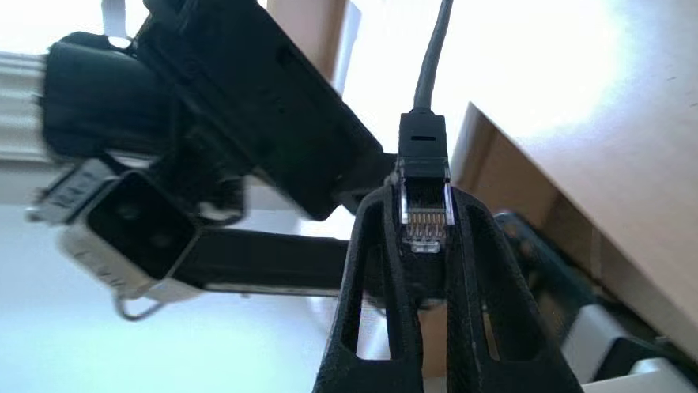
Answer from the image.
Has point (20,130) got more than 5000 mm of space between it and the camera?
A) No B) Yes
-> A
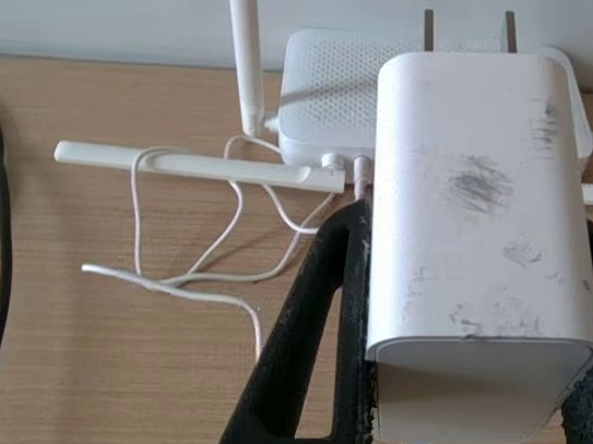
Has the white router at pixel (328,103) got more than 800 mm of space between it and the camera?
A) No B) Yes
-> A
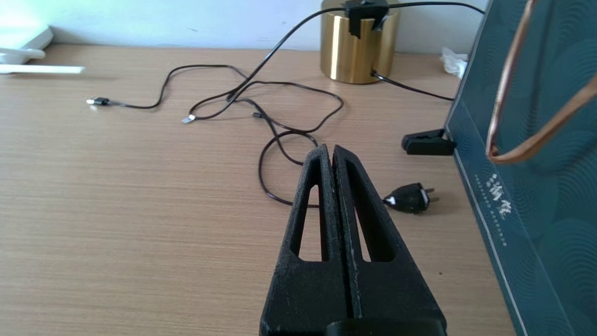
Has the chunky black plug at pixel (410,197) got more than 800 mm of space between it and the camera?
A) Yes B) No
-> B
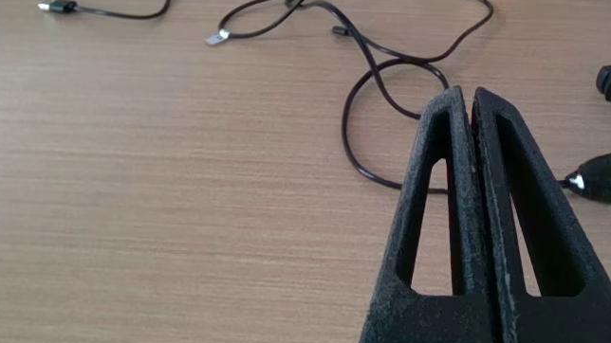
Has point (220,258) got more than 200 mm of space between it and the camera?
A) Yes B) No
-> A
